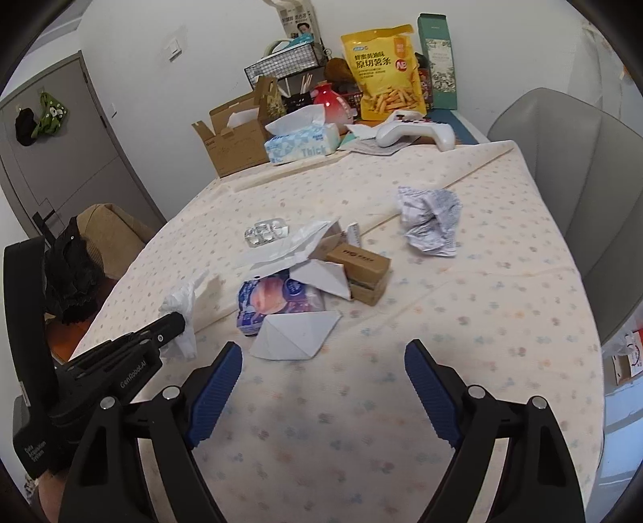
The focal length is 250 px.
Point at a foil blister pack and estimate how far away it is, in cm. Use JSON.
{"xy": [267, 233], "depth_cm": 27.4}
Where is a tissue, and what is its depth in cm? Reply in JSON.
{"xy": [183, 306], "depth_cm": 19.5}
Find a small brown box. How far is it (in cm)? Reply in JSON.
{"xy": [362, 270], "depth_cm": 18.1}
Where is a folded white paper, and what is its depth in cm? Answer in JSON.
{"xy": [297, 334], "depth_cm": 18.1}
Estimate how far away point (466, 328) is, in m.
0.161
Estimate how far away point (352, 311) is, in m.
0.202
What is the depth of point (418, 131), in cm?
37.4
